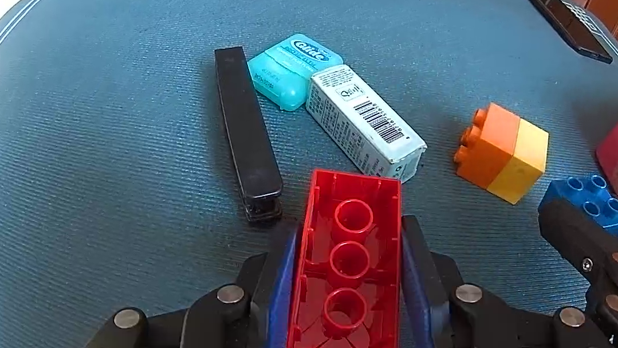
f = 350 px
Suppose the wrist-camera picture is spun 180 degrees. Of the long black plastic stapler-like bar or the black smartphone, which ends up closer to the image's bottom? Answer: the black smartphone
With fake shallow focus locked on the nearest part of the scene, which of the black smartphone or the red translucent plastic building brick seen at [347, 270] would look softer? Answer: the black smartphone
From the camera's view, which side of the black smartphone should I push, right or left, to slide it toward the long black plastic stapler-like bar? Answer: right
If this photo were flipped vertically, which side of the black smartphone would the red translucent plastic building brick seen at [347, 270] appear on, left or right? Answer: left
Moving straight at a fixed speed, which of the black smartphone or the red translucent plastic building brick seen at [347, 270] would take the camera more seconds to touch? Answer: the black smartphone
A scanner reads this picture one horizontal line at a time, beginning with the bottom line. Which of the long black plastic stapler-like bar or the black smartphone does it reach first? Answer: the long black plastic stapler-like bar
